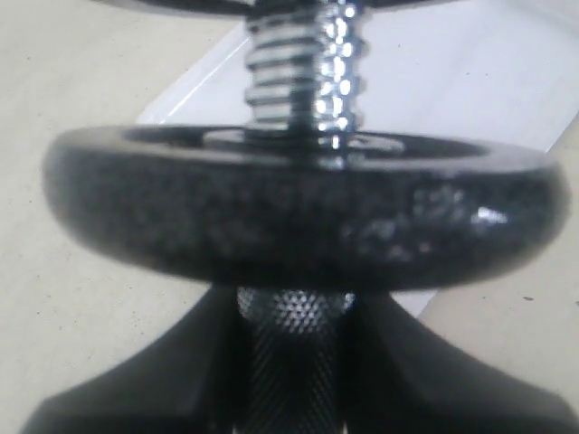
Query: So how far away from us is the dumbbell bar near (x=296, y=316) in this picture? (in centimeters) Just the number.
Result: 9.2
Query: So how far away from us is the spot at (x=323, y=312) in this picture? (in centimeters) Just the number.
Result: 9.3
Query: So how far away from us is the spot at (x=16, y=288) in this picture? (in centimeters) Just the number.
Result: 26.7
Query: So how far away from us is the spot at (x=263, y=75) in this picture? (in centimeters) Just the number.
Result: 9.6
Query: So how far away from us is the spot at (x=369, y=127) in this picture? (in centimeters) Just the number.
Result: 27.5
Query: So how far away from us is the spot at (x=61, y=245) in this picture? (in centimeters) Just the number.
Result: 27.5
